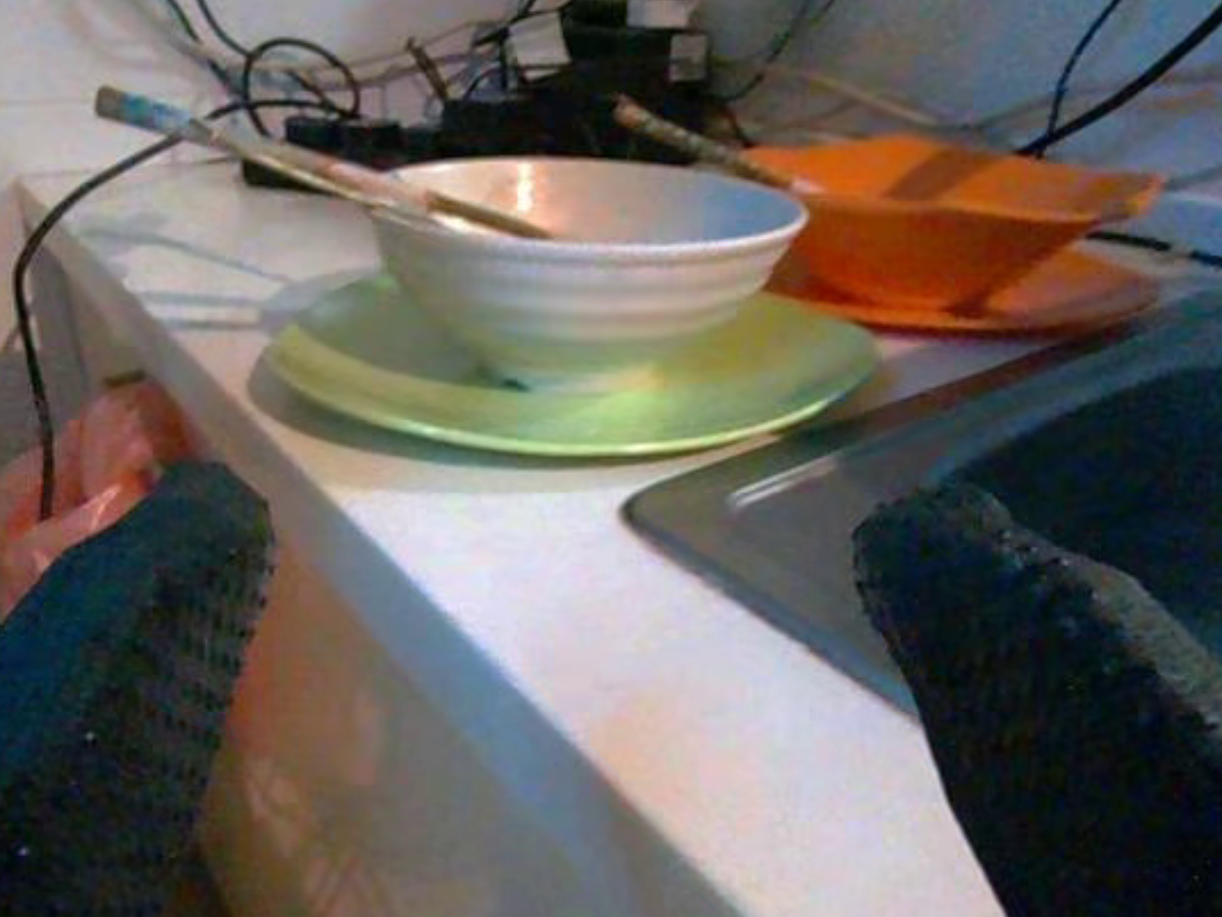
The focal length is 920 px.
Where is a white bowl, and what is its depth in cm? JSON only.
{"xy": [662, 252], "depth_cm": 26.2}
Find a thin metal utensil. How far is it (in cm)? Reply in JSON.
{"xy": [322, 172], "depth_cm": 31.4}
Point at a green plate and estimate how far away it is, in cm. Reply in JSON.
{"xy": [363, 354], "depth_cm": 34.2}
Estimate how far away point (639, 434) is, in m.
0.281
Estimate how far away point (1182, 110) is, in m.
0.491
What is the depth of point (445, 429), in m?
0.283
